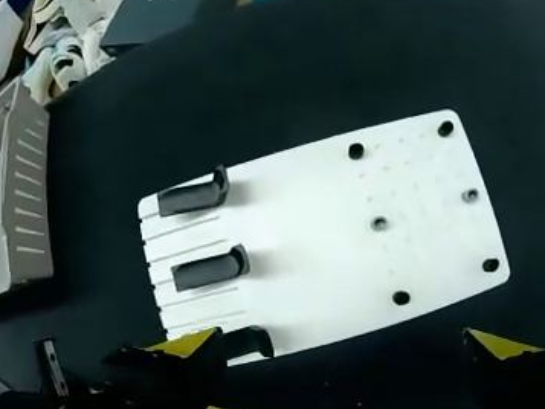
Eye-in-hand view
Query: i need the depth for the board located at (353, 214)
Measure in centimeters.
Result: 24.4cm
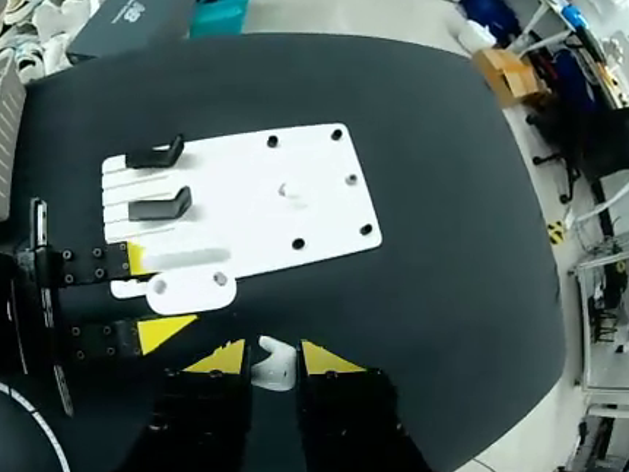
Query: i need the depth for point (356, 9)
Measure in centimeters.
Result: 159.6cm
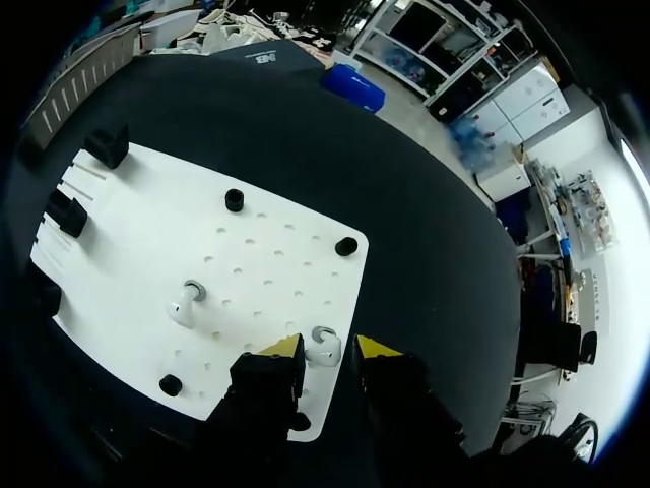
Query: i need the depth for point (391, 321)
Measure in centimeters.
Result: 16.0cm
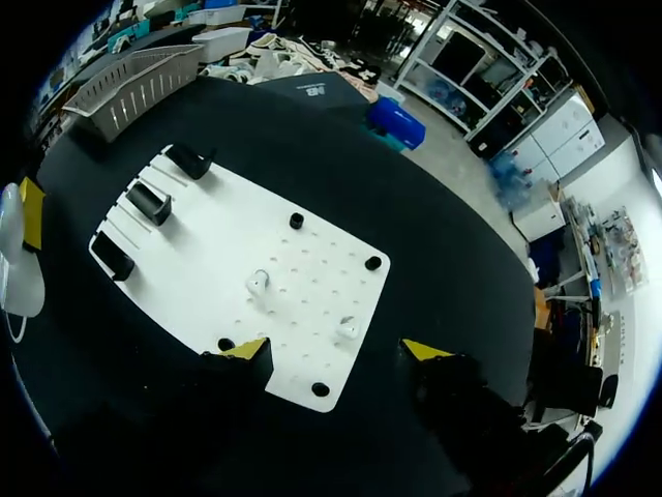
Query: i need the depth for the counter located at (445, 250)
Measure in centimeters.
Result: 25.9cm
